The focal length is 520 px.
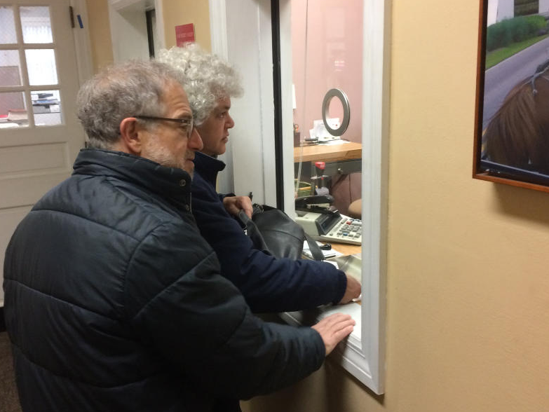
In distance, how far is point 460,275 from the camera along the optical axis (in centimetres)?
92

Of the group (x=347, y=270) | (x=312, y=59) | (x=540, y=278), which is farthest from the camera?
(x=312, y=59)

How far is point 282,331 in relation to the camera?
3.52 ft

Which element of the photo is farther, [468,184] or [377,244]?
[377,244]

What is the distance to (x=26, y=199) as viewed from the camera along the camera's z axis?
3075 millimetres

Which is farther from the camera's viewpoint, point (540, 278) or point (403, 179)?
point (403, 179)

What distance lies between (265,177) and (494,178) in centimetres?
112

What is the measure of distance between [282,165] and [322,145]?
19 centimetres

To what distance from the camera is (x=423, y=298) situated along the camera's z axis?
3.31ft

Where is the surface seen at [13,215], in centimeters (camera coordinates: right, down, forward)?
(-157, 6, 306)

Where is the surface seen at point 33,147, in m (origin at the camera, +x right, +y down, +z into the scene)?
(-1.44, -0.35, 3.04)

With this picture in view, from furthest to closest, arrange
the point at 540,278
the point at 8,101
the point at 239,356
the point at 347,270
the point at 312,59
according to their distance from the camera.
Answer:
the point at 8,101, the point at 312,59, the point at 347,270, the point at 239,356, the point at 540,278

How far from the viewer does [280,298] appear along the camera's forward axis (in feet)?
4.08

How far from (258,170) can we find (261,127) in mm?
149

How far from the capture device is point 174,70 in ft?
3.60

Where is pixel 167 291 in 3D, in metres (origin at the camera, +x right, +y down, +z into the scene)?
(-0.17, 0.14, 0.84)

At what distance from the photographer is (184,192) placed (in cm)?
98

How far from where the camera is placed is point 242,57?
1677 millimetres

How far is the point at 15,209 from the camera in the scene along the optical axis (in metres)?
3.06

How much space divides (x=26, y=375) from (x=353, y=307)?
791 millimetres

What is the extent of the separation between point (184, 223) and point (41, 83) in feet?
8.42

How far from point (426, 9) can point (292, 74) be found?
95cm
